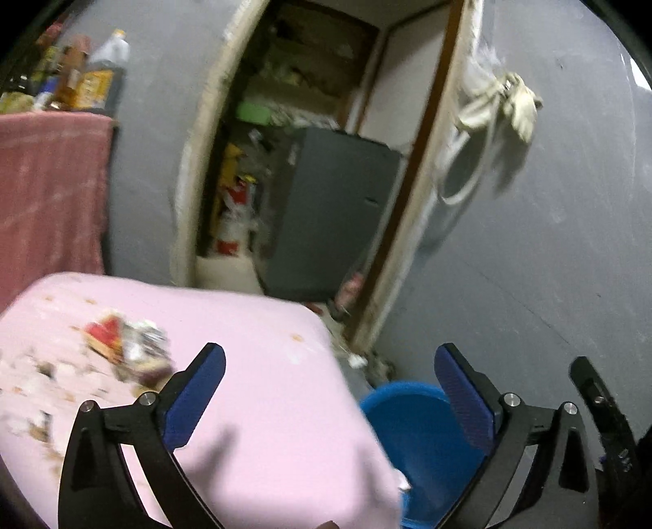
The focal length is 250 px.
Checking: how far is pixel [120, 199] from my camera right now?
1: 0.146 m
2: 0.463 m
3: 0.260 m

2

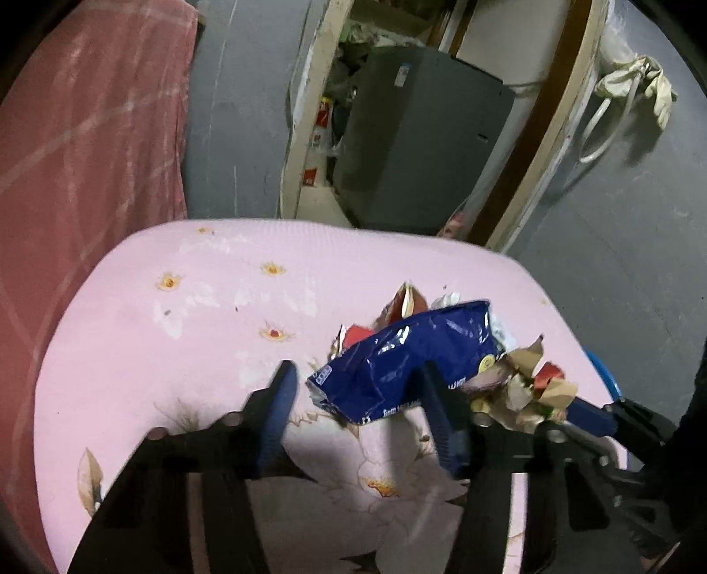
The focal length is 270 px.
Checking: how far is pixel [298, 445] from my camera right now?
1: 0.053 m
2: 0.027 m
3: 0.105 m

3

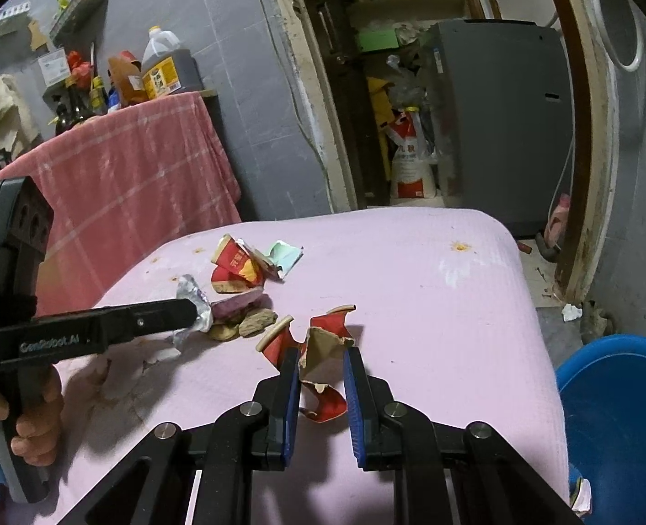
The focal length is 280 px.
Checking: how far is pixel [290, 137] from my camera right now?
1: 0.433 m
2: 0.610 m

2

